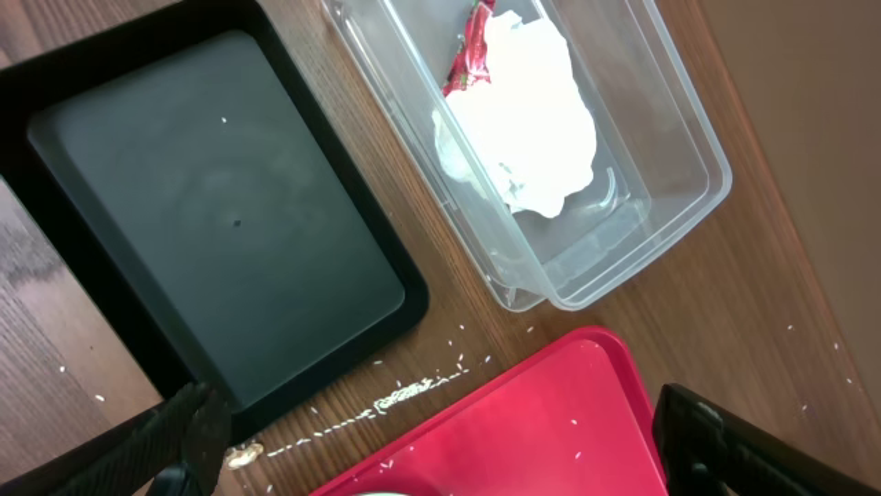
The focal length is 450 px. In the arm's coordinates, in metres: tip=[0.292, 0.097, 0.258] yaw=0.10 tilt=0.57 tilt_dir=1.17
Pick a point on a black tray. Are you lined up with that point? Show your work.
Black tray: pixel (240, 262)
Where the gripper would land: (336, 303)
Error right in the image: about -0.072 m
Error up in the image: about 0.032 m
Image right, in the arm's axes = (cos(yaw), sin(yaw)) = (cos(0.10), sin(0.10)) = (0.995, 0.100)
Image up, in the arm's axes = (-sin(yaw), cos(yaw)) = (-0.100, 0.995)
Move = error right * image right + error up * image up = -0.072 * (0.995, 0.100) + 0.032 * (-0.100, 0.995) = (-0.075, 0.025) m
Goal = tip + move = (0.292, 0.097) + (-0.075, 0.025) = (0.217, 0.122) m
Distance to move = sqrt((-0.075)^2 + 0.025^2) = 0.079 m
Lined up (within 0.02 m)? 0.079 >= 0.02, so no
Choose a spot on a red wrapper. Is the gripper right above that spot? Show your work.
Red wrapper: pixel (470, 70)
Where the gripper would land: (336, 303)
Error right in the image: about 0.099 m
Error up in the image: about 0.189 m
Image right, in the arm's axes = (cos(yaw), sin(yaw)) = (cos(0.10), sin(0.10)) = (0.995, 0.100)
Image up, in the arm's axes = (-sin(yaw), cos(yaw)) = (-0.100, 0.995)
Move = error right * image right + error up * image up = 0.099 * (0.995, 0.100) + 0.189 * (-0.100, 0.995) = (0.080, 0.198) m
Goal = tip + move = (0.292, 0.097) + (0.080, 0.198) = (0.372, 0.295) m
Distance to move = sqrt(0.080^2 + 0.198^2) = 0.214 m
Lined up (within 0.02 m)? 0.214 >= 0.02, so no
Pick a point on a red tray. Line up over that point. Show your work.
Red tray: pixel (545, 434)
Where the gripper would land: (336, 303)
Error right in the image: about 0.187 m
Error up in the image: about -0.121 m
Image right, in the arm's axes = (cos(yaw), sin(yaw)) = (cos(0.10), sin(0.10)) = (0.995, 0.100)
Image up, in the arm's axes = (-sin(yaw), cos(yaw)) = (-0.100, 0.995)
Move = error right * image right + error up * image up = 0.187 * (0.995, 0.100) + (-0.121) * (-0.100, 0.995) = (0.198, -0.102) m
Goal = tip + move = (0.292, 0.097) + (0.198, -0.102) = (0.490, -0.005) m
Distance to move = sqrt(0.198^2 + (-0.102)^2) = 0.223 m
Lined up before moving (within 0.02 m)? 0.223 >= 0.02, so no
